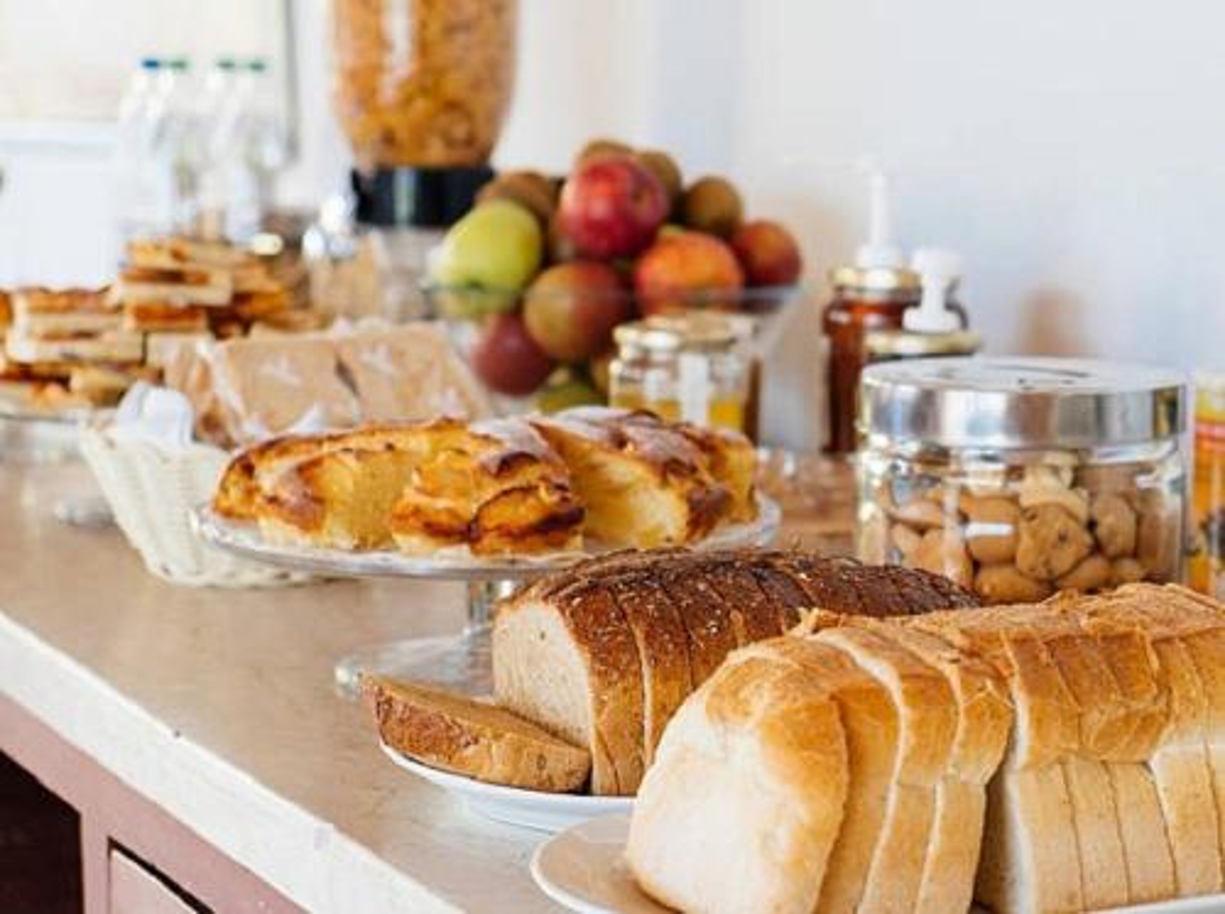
Q: I'm wondering how far the glass cake stand at (442, 564) is from the baked pastry on stand at (444, 520). Give it in centimeters.
A: 3 cm.
Q: How much distance separates the camera from the loaf of bread on plate at (665, 638) (centimeters)?
A: 164 cm.
Q: How far off is the bowl of fruit at (601, 268) from the loaf of bread on plate at (665, 638) (centimeters)?
A: 97 cm.
Q: What's the as-the-crow-flies distance from the glass fruit bowl at (579, 334) to the spot at (1084, 778) (centimeters)?
A: 108 cm.
Q: Am I right that the bowl of fruit at (601, 268) is closer to the camera than the baked pastry on stand at (444, 520), or not? (yes/no)
A: No.
